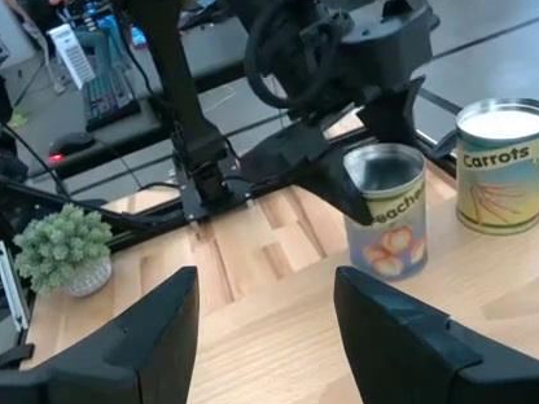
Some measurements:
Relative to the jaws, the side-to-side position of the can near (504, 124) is 202 millimetres right.
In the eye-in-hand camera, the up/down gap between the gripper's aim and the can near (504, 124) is 3 millimetres up.
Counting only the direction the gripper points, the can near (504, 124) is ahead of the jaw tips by 234 millimetres.
